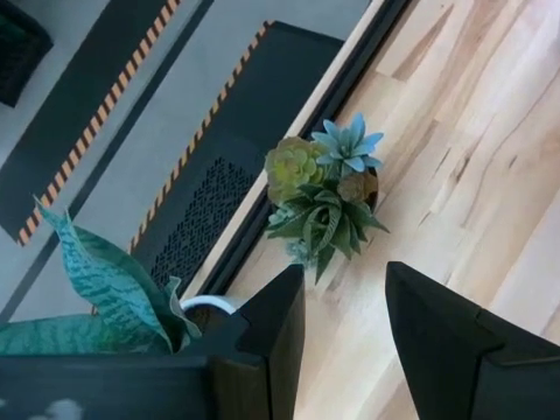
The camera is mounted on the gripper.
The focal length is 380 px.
Hey, which is nearer the camera, the small succulent located at x=323, y=193 or point x=463, y=147? Answer: The small succulent located at x=323, y=193
Hey, which is nearer the camera, point x=511, y=182 or point x=1, y=158? Answer: Point x=511, y=182
Hey, which is nearer the camera, point x=548, y=215 or point x=195, y=33? Answer: Point x=548, y=215
distance camera point x=53, y=245
(in centimetres) Answer: 182.6 cm
From where this photo was taken, how far away is point x=25, y=152 in centimetres? Answer: 207.8 cm
